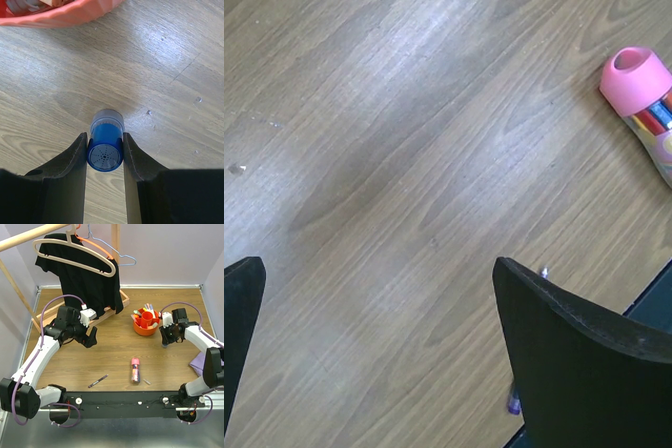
Along the approach axis only, how far from the fingertips to the pink tube located at (666, 126)? (in millimeters) Roughly is fine. Leave out the unit. Answer: 162
how much to nudge the hand left or right for the pink tube located at (666, 126)
(in millimeters) Roughly is fine. Leave out the unit. Count right as positive. Answer: 207
